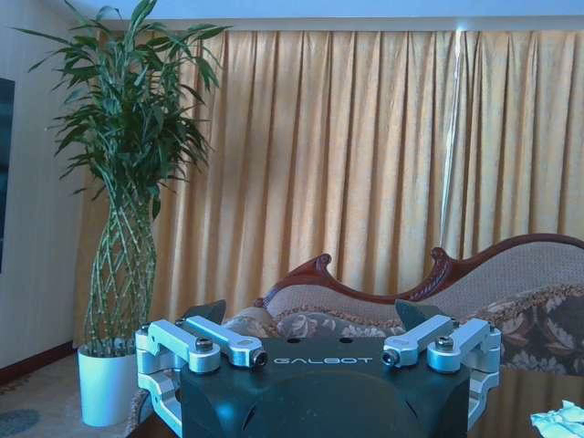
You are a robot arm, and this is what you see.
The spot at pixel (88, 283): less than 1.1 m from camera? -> No.
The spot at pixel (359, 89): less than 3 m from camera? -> Yes.
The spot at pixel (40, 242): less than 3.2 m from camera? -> Yes.
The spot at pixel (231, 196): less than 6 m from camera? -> Yes.
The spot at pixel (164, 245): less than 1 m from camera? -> No.
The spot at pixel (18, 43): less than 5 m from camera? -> Yes.
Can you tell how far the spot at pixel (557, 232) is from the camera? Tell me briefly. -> Looks like 2.21 m.
